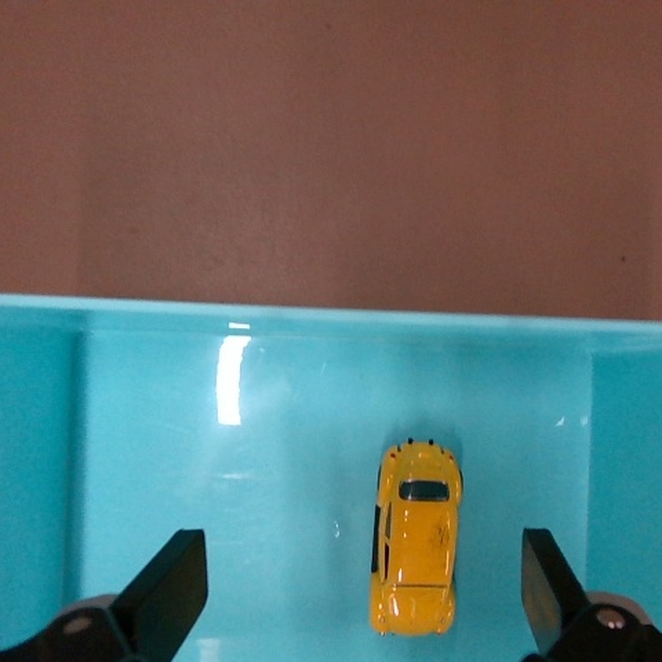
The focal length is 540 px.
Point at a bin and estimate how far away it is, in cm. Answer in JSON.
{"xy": [146, 414], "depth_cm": 28.1}
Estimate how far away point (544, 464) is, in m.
0.304
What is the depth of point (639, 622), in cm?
10.3
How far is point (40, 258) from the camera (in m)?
0.276
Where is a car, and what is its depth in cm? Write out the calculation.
Position in the image: (417, 534)
Edges: (410, 634), (423, 441)
Span in pixels = √((423 − 410)² + (634 − 441)²) = 193 px
True span ≈ 9.1 cm
Distance from the camera = focal length × true span ÷ span in pixels = 540 × 9.1 ÷ 193 = 25.5 cm
